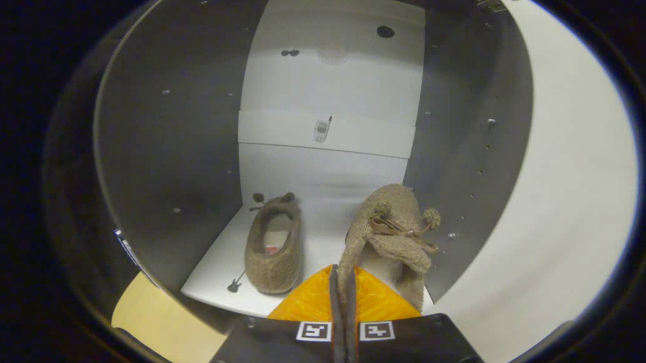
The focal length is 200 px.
Input: How far back from the lens is the open shoe cabinet at pixel (177, 161)? (Unit: centimeters) Spell it out.
Output: twenty-one centimetres
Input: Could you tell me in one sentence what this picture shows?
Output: A gripper with orange fingers reaches into a grey and white compartment and holds one of a pair of brownish, fuzzy slippers, while the other sits to the left.
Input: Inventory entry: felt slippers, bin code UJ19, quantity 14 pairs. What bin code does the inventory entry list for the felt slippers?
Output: UJ19
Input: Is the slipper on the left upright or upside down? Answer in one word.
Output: Upright
